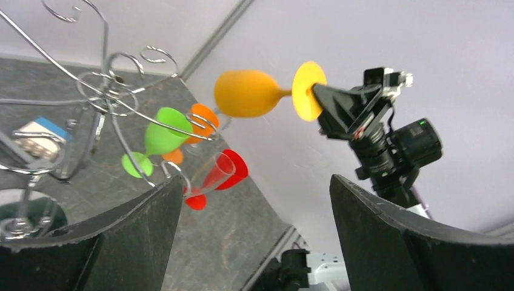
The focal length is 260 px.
**If I pad the canvas so the green goblet at pixel (165, 139) ends up centred, which side needs the extra padding, left or right? Answer in JSON.**
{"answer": "left"}

**In a selfie-style mirrored version of this photo, is the rack at pixel (106, 101) on the right side? Answer in JSON.**
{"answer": "yes"}

